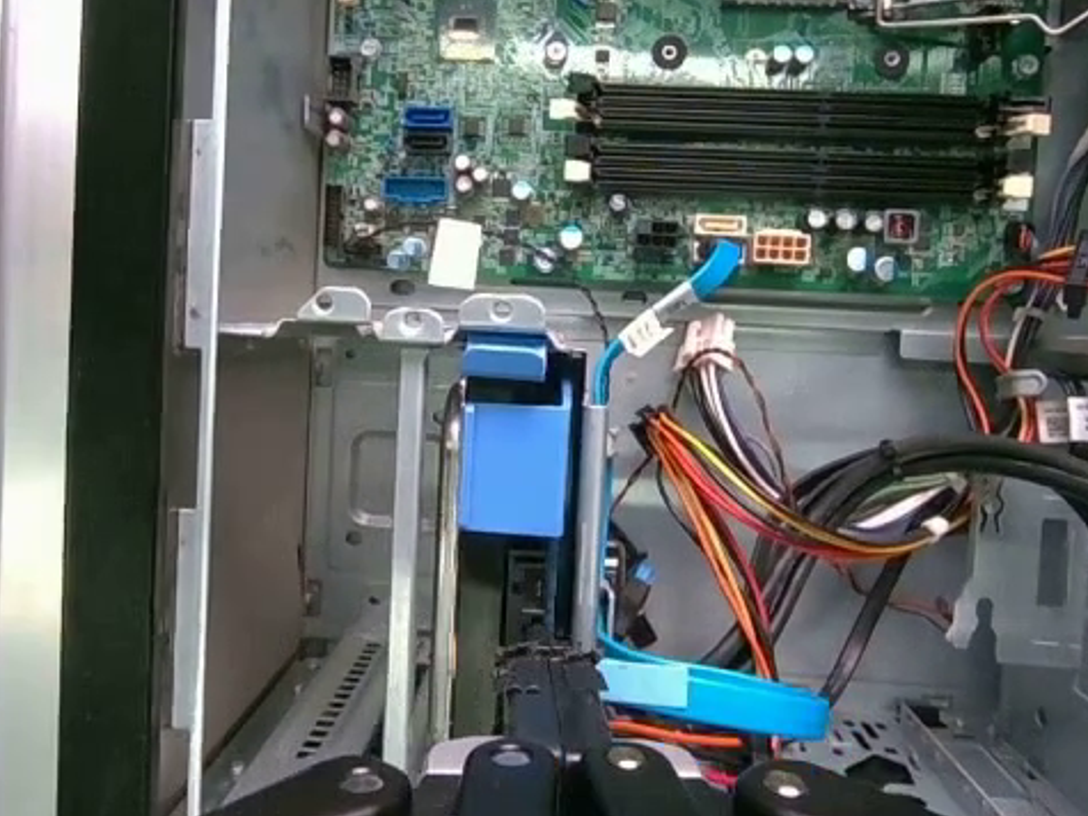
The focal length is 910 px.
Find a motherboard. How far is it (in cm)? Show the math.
Location: (615, 58)
Endpoints: (334, 22), (1046, 48)
Apparent size = √((1046 − 334)² + (48 − 22)²) = 712 px
Actual size ≈ 24.7 cm
Distance = focal length × actual size ÷ apparent size = 910 × 24.7 ÷ 712 = 31.6 cm
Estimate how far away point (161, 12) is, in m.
0.173
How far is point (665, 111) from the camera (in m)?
0.314
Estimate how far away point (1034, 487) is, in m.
0.269
